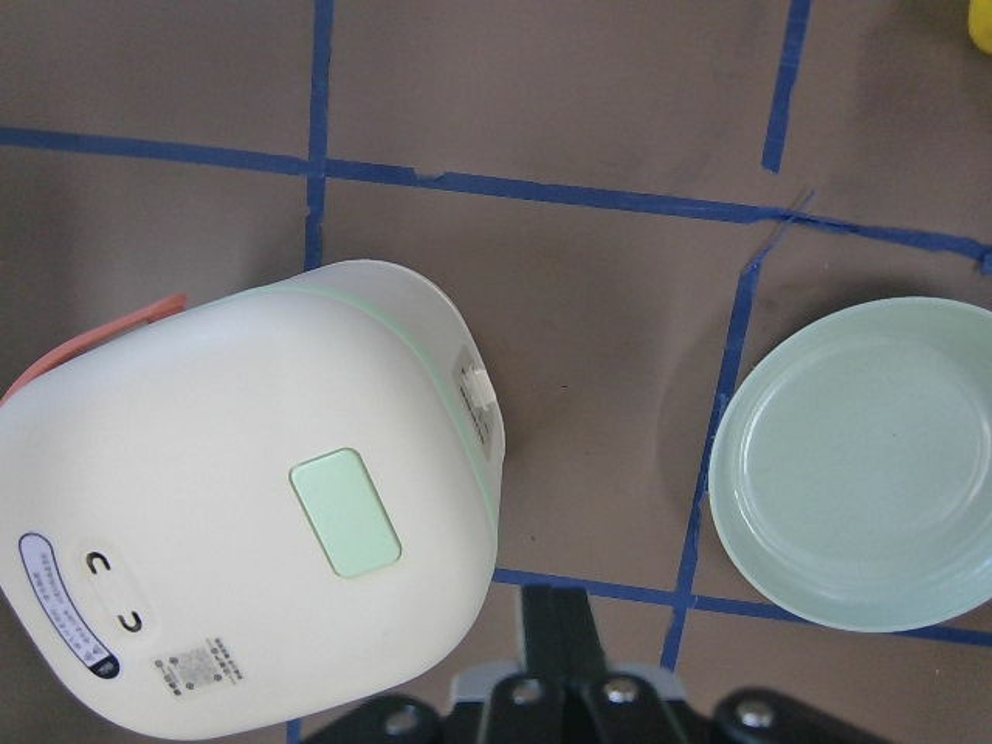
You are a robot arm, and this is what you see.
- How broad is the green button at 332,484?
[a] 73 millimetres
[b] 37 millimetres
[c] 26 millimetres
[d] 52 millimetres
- [c] 26 millimetres
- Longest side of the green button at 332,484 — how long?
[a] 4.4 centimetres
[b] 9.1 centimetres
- [a] 4.4 centimetres
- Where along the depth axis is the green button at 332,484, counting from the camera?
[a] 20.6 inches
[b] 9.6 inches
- [b] 9.6 inches
